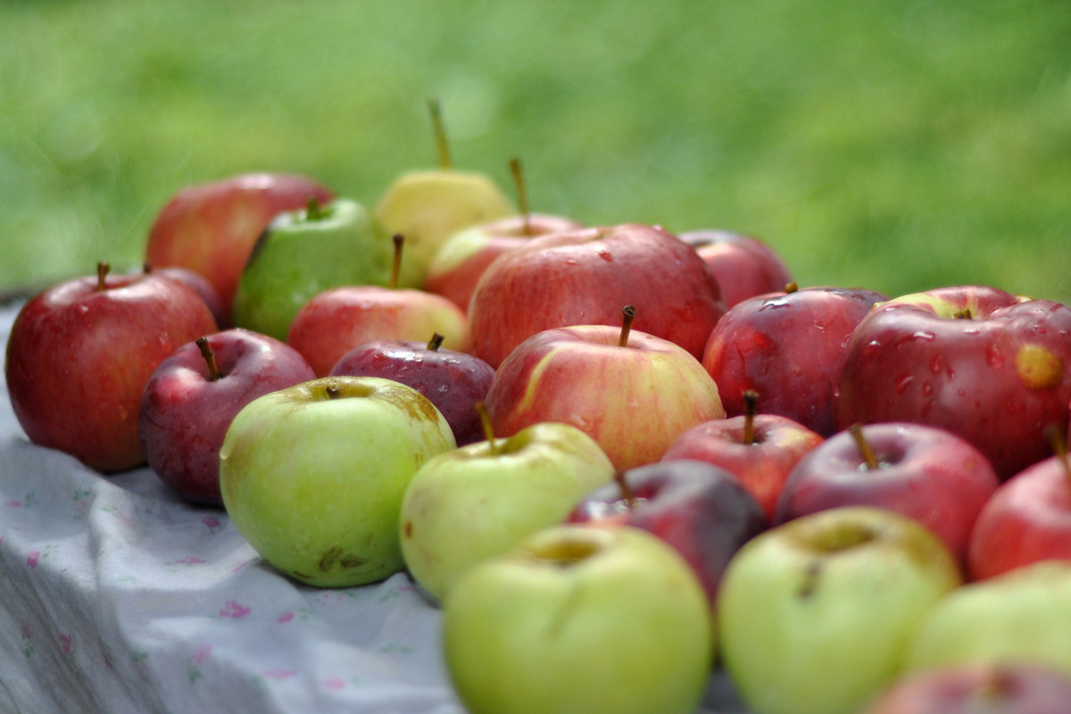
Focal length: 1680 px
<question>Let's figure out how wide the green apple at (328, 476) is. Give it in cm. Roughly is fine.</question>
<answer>approximately 6 centimetres</answer>
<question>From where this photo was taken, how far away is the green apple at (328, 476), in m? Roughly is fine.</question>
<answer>approximately 0.46 metres</answer>
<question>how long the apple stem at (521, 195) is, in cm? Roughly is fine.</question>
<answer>approximately 3 centimetres</answer>
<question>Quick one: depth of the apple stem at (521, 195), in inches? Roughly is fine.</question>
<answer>approximately 26 inches</answer>
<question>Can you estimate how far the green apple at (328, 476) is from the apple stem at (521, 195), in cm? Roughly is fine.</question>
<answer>approximately 23 centimetres</answer>
